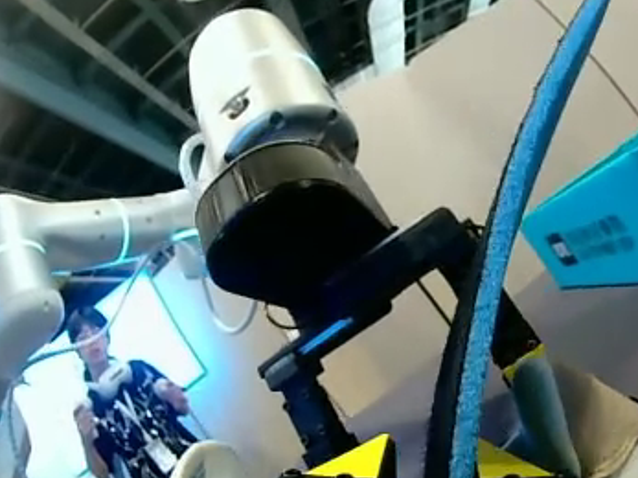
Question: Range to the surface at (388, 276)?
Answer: About 0.171 m from the camera.

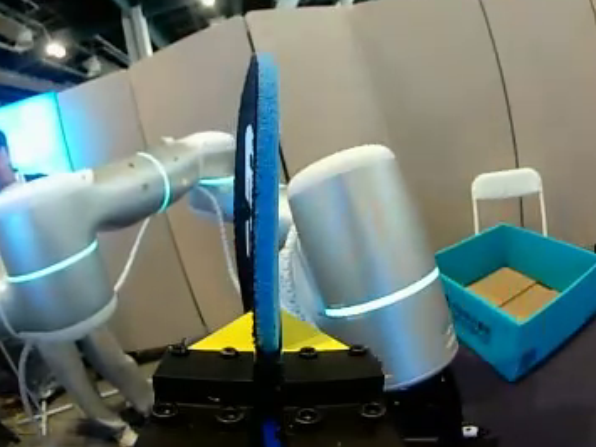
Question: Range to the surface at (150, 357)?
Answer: About 2.233 m from the camera.

